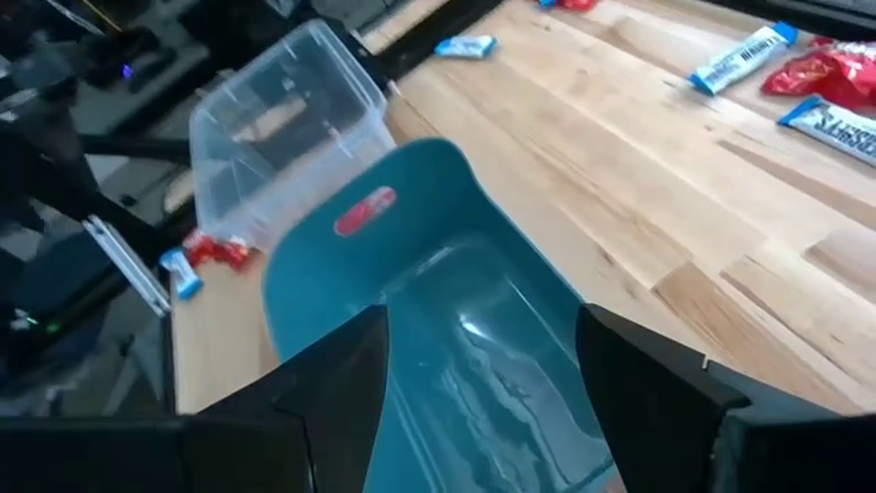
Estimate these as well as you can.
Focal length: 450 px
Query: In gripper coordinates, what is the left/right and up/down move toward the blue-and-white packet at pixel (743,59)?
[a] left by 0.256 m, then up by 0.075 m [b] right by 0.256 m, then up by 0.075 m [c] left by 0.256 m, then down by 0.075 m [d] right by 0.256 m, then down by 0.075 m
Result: [b]
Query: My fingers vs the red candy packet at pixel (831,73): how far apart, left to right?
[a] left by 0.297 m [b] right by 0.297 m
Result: [b]
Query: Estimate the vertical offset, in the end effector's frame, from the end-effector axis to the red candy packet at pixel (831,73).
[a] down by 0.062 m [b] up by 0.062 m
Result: [b]
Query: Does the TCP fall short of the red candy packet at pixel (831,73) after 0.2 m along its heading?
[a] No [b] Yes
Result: [b]
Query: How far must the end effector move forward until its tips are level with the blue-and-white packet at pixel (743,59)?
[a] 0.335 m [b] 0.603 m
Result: [a]
